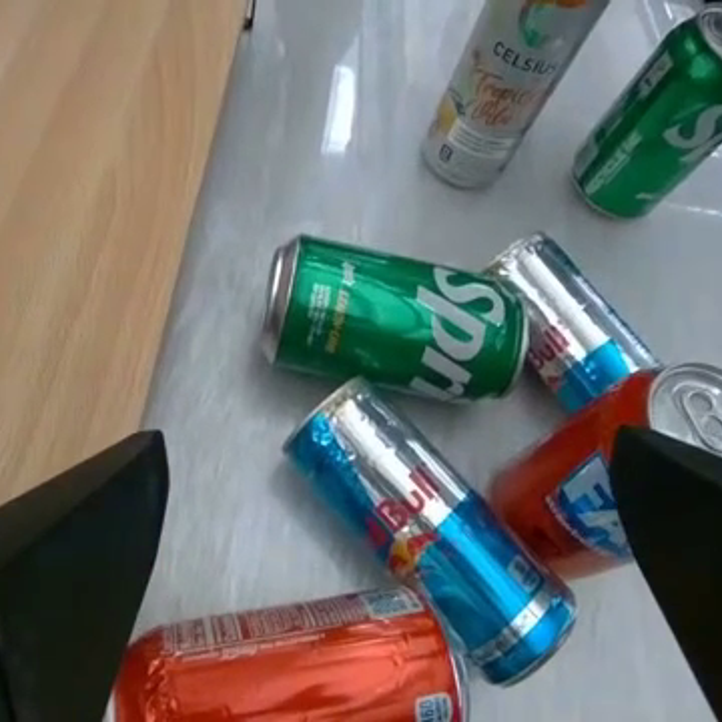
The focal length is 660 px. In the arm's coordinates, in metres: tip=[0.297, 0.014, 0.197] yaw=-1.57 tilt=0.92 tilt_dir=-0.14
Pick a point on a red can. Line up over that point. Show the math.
Red can: pixel (343, 658)
Going straight down, the gripper lands at: (277, 621)
Error right in the image ≈ 0.023 m
Error up in the image ≈ -0.012 m
Image right, in the arm's axes = (cos(yaw), sin(yaw)) = (cos(-1.57), sin(-1.57)) = (0.001, -1.000)
Image up, in the arm's axes = (-sin(yaw), cos(yaw)) = (1.000, 0.001)
Move = error right × image right + error up × image up = 0.023 × (0.001, -1.000) + (-0.012) × (1.000, 0.001) = (-0.012, -0.023) m
Target = tip + move = (0.297, 0.014) + (-0.012, -0.023) = (0.285, -0.009) m
Distance to move = √((-0.012)² + (-0.023)²) = 0.026 m
Lined up already (within 0.02 m)? 0.026 ≥ 0.02, so no
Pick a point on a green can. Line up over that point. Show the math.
Green can: pixel (402, 321)
Going straight down, the gripper lands at: (277, 621)
Error right in the image ≈ 0.048 m
Error up in the image ≈ 0.126 m
Image right, in the arm's axes = (cos(yaw), sin(yaw)) = (cos(-1.57), sin(-1.57)) = (0.001, -1.000)
Image up, in the arm's axes = (-sin(yaw), cos(yaw)) = (1.000, 0.001)
Move = error right × image right + error up × image up = 0.048 × (0.001, -1.000) + 0.126 × (1.000, 0.001) = (0.126, -0.048) m
Target = tip + move = (0.297, 0.014) + (0.126, -0.048) = (0.423, -0.034) m
Distance to move = √(0.126² + (-0.048)²) = 0.135 m
Lined up already (within 0.02 m)? 0.135 ≥ 0.02, so no
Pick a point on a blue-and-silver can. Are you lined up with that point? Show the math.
Blue-and-silver can: pixel (384, 480)
Going straight down, the gripper lands at: (277, 621)
Error right in the image ≈ 0.042 m
Error up in the image ≈ 0.058 m
Image right, in the arm's axes = (cos(yaw), sin(yaw)) = (cos(-1.57), sin(-1.57)) = (0.001, -1.000)
Image up, in the arm's axes = (-sin(yaw), cos(yaw)) = (1.000, 0.001)
Move = error right × image right + error up × image up = 0.042 × (0.001, -1.000) + 0.058 × (1.000, 0.001) = (0.058, -0.042) m
Target = tip + move = (0.297, 0.014) + (0.058, -0.042) = (0.355, -0.028) m
Distance to move = √(0.058² + (-0.042)²) = 0.072 m
Lined up (within 0.02 m)? 0.072 ≥ 0.02, so no
